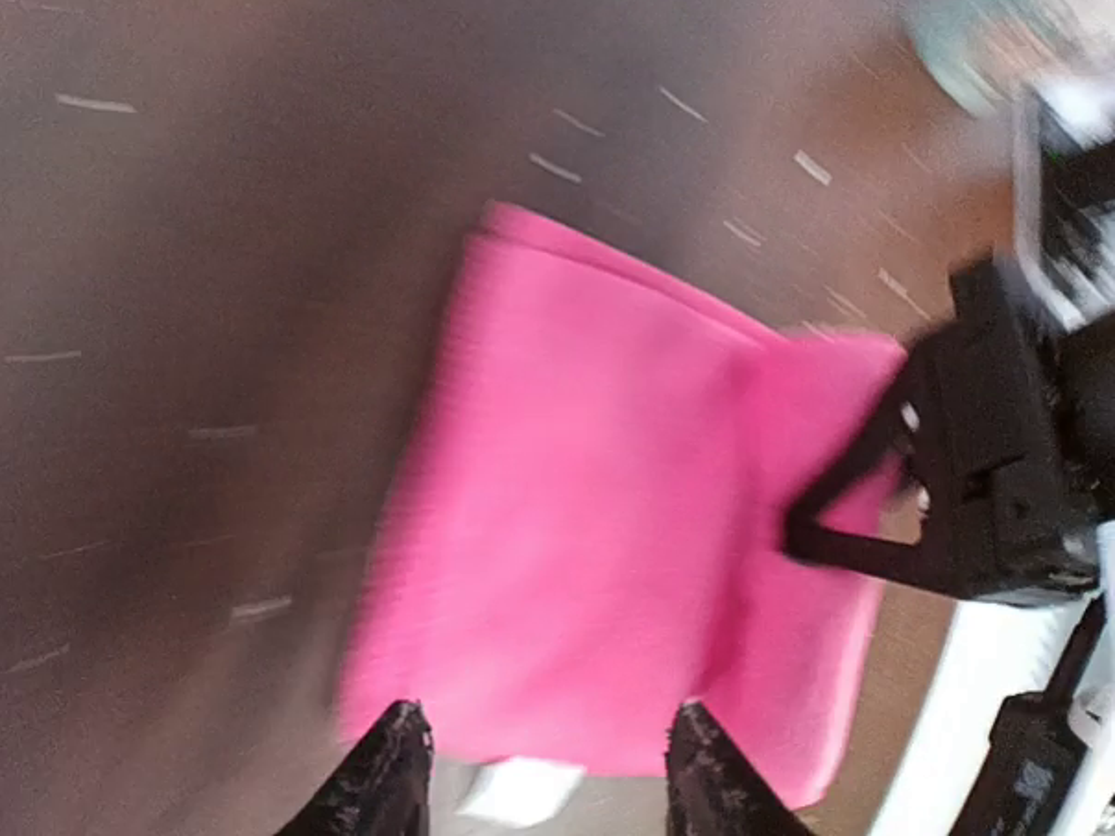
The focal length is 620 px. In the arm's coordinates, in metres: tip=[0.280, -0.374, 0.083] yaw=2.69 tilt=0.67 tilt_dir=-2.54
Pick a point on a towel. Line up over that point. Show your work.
Towel: at (617, 541)
Spot straight below the gripper: (454, 647)
Offset right in the picture ≈ 0.047 m
Offset up in the picture ≈ 0.027 m
Picture right, in the arm's axes = (cos(yaw), sin(yaw)) = (cos(2.69), sin(2.69)) = (-0.900, 0.436)
Picture up, in the arm's axes = (-sin(yaw), cos(yaw)) = (-0.436, -0.900)
Move = offset right × picture right + offset up × picture up = 0.047 × (-0.900, 0.436) + 0.027 × (-0.436, -0.900) = (-0.054, -0.004) m
Goal = tip + move = (0.280, -0.374) + (-0.054, -0.004) = (0.226, -0.378) m
Length of the move = √((-0.054)² + (-0.004)²) = 0.054 m
Already lined up (within 0.02 m)? 0.054 ≥ 0.02, so no
